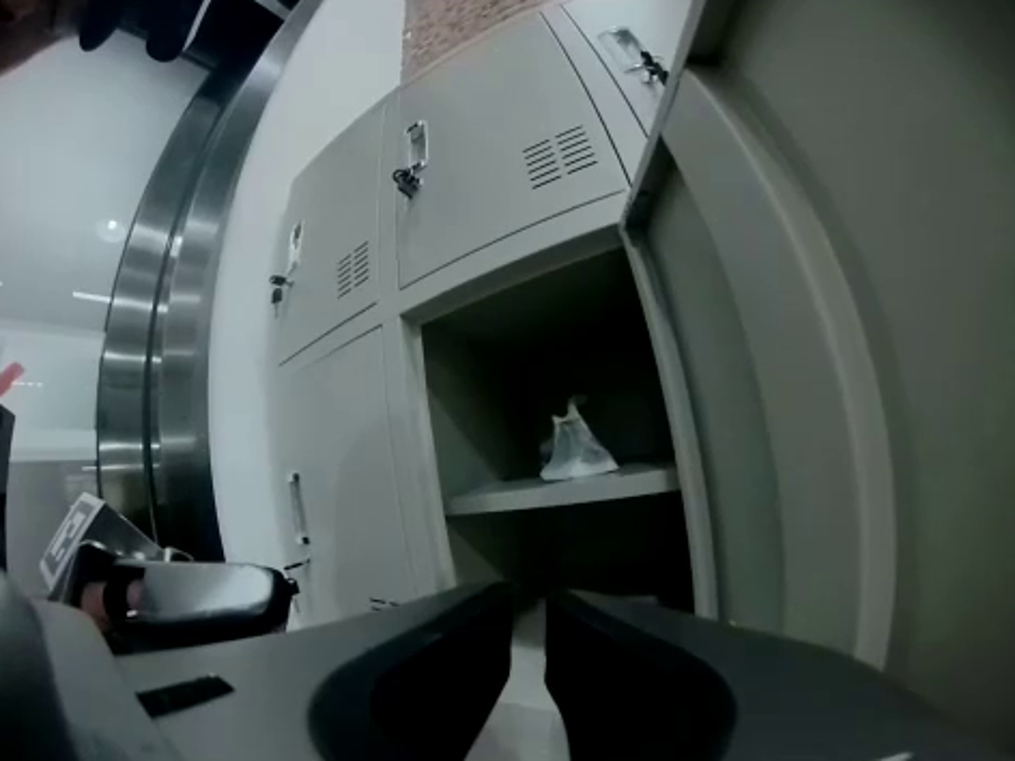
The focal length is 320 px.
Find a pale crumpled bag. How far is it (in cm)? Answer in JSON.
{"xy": [577, 448], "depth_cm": 38.1}
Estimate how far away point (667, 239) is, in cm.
20.3
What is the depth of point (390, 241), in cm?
35.1
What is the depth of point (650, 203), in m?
0.208
